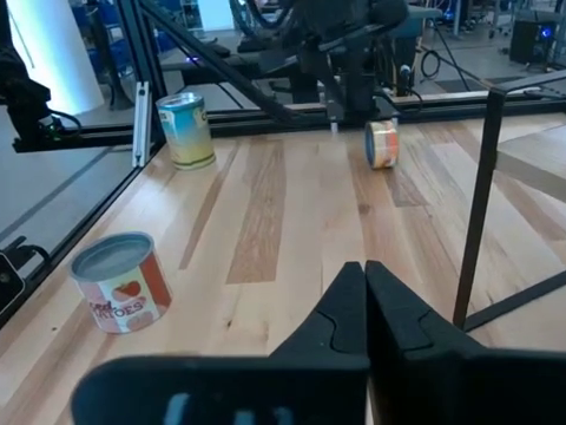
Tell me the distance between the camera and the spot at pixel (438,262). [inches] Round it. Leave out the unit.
14
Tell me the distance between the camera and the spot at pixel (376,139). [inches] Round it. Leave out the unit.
20
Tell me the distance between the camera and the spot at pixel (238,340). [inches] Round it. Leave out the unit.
12
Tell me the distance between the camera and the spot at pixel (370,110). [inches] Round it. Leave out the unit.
26
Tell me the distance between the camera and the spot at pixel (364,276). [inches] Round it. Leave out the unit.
4
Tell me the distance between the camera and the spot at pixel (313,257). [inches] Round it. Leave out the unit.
15
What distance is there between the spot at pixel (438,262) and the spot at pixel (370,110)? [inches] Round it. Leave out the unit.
16
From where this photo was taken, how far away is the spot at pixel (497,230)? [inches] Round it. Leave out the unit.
15
